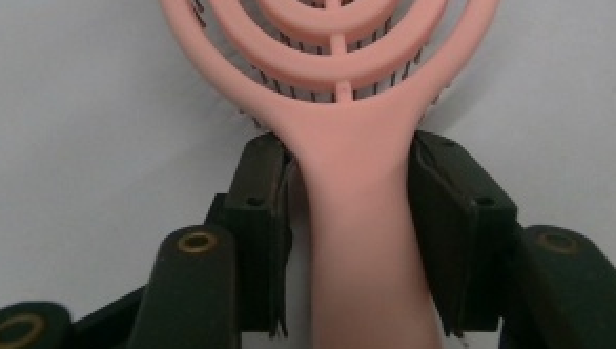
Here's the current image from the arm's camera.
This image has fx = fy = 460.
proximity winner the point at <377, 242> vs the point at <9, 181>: The point at <377, 242>.
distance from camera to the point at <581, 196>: 11.4cm.
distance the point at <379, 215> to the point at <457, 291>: 1.7cm.
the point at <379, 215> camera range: 7.9cm.
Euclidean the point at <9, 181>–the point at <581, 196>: 14.3cm.
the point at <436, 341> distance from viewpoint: 7.7cm.
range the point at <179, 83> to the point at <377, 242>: 7.2cm.
